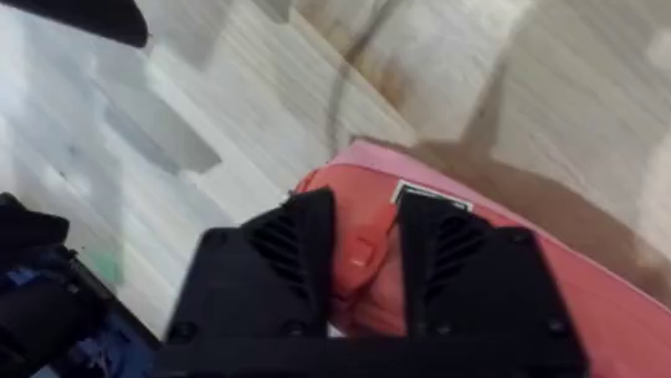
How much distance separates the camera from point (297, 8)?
0.239 meters

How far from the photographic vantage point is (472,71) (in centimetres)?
21.7

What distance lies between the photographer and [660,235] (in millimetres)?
211

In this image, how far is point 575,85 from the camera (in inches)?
7.93

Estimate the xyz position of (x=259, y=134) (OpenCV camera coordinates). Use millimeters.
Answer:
(-46, -33, 278)

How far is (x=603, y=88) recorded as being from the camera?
19.8 cm

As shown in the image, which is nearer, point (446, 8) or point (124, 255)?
point (446, 8)

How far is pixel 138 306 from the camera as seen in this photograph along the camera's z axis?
1.263ft

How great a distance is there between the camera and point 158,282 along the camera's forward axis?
0.365 m

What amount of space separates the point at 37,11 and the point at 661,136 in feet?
0.806

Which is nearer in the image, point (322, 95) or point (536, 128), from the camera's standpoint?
point (536, 128)

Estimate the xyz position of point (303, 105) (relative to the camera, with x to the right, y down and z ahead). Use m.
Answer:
(-0.018, -0.048, 0.259)

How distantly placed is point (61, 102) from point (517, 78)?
1.000 ft

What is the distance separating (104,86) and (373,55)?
189mm

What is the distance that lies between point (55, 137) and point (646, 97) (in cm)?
37.7

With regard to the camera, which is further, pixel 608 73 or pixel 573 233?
pixel 573 233

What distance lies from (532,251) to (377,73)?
13.5cm

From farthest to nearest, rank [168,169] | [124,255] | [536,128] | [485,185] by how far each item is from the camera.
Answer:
[124,255] > [168,169] > [485,185] > [536,128]

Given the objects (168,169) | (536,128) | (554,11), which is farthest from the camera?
(168,169)

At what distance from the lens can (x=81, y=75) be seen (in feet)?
1.032

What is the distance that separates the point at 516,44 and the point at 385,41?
6.3 cm

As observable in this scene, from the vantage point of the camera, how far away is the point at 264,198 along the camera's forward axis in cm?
29.5

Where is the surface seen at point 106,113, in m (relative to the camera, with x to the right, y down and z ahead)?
(-0.156, -0.052, 0.319)
